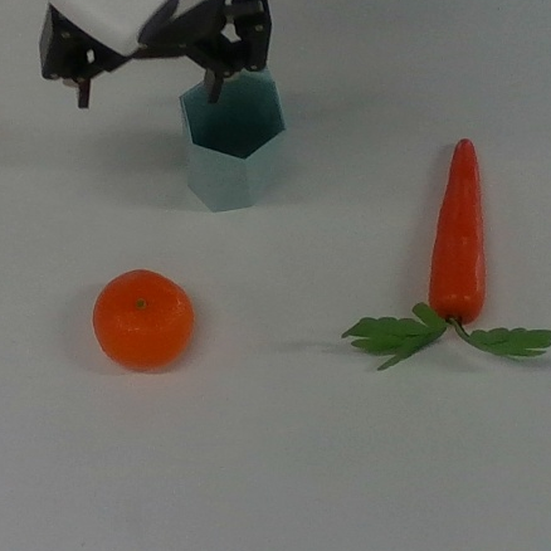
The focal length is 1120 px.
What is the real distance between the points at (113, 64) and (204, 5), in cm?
10.0
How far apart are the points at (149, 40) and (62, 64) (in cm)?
8.1
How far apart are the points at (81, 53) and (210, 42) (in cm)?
8.8
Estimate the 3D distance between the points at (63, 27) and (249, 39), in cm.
12.4
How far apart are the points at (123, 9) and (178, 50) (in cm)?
13.1
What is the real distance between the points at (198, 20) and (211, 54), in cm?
7.4
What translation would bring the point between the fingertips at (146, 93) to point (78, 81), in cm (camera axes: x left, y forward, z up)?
4.4, -5.2, 0.1
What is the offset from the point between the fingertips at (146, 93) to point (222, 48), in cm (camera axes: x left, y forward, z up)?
-5.3, -3.5, 2.6
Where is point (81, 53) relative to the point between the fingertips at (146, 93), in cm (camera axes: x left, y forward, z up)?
4.2, -5.2, 2.0
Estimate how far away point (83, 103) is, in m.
0.788
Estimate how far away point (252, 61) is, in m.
0.762
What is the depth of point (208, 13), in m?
0.667
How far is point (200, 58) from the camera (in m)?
0.741
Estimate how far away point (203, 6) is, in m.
0.660
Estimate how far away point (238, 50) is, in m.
0.770
